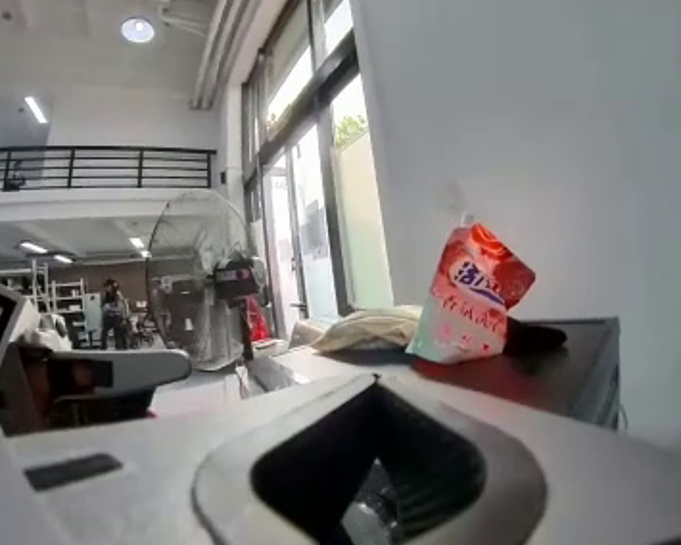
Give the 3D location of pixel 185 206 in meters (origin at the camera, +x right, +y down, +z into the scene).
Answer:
(-0.587, -0.234, 1.031)

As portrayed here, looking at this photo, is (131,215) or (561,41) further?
(131,215)

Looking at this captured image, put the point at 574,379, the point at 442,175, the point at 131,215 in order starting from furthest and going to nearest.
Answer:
the point at 131,215
the point at 442,175
the point at 574,379

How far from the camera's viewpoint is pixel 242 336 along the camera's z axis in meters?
1.221

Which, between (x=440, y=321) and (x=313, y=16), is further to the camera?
(x=313, y=16)

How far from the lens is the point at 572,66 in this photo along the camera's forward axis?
51.3cm

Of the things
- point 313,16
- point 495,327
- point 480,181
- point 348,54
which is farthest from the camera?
point 313,16

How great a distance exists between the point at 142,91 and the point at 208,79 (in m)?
1.291

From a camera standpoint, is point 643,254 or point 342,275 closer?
point 643,254

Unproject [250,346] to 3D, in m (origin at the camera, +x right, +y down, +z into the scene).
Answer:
(-0.384, 0.315, 1.234)

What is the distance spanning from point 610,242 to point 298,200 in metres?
2.583

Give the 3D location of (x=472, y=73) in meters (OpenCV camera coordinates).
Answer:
(0.437, -0.677, 0.786)

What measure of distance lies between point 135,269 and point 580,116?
6.911 metres

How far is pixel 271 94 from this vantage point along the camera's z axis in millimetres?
3453

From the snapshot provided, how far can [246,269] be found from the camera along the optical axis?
1132 millimetres

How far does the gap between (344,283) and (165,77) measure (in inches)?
209.00

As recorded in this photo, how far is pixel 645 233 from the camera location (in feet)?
1.516

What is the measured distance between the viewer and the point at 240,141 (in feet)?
14.492

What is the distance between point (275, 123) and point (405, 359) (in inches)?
123.55

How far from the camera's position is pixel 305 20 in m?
2.509

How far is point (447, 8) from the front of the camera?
0.795m

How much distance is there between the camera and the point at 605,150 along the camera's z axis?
50.6 cm

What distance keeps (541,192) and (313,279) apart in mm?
2157
